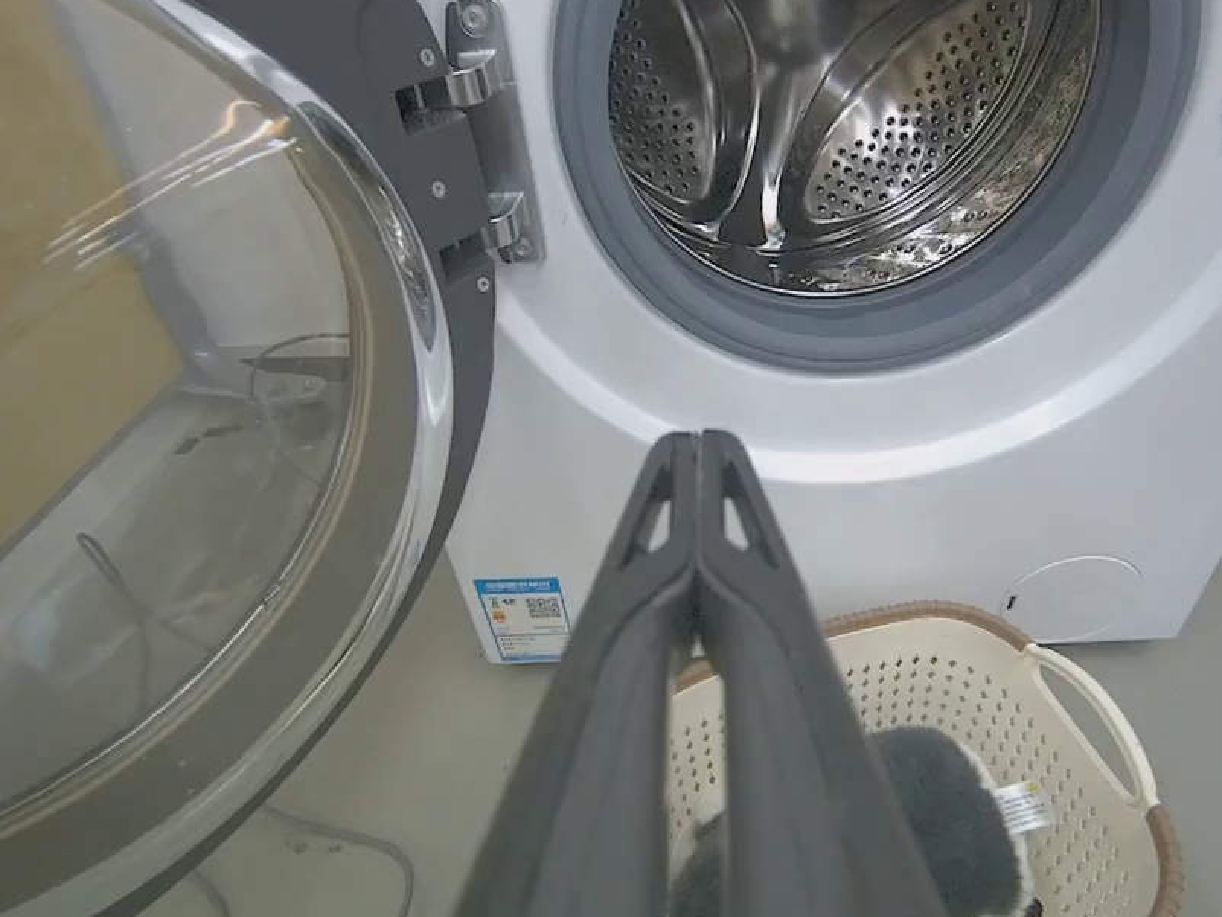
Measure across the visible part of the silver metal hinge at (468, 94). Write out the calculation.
Real span ≈ 12.7 cm
Endpoints: (452, 1), (498, 259)
Apparent span = √((498 - 452)² + (259 - 1)²) = 262 px
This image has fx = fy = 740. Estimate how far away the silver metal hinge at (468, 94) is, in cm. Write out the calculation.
Depth = focal length × real span / apparent span = 740 × 12.7 / 262 = 35.9 cm
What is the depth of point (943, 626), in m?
0.521
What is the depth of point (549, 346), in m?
0.468
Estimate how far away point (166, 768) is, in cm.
27.9
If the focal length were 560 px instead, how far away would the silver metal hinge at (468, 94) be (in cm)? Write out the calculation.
Depth = focal length × real span / apparent span = 560 × 12.7 / 262 = 27.1 cm
